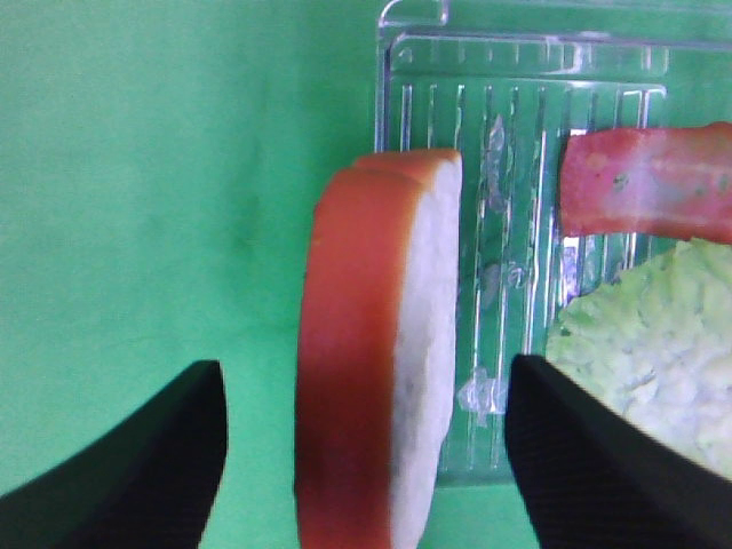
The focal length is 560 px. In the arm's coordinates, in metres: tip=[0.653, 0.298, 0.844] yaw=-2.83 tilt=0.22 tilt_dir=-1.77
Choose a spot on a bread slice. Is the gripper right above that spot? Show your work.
Bread slice: pixel (376, 342)
Going straight down, the gripper lands at: (363, 397)
Error right in the image ≈ 0.000 m
Error up in the image ≈ 0.017 m
Image right, in the arm's axes = (cos(yaw), sin(yaw)) = (cos(-2.83), sin(-2.83)) = (-0.952, -0.307)
Image up, in the arm's axes = (-sin(yaw), cos(yaw)) = (0.307, -0.952)
Move = error right × image right + error up × image up = 0.000 × (-0.952, -0.307) + 0.017 × (0.307, -0.952) = (0.005, -0.016) m
Goal = tip + move = (0.653, 0.298) + (0.005, -0.016) = (0.658, 0.282) m
Length of the move = √(0.005² + (-0.016)²) = 0.017 m
Lined up (within 0.02 m)? 0.017 < 0.02, so yes
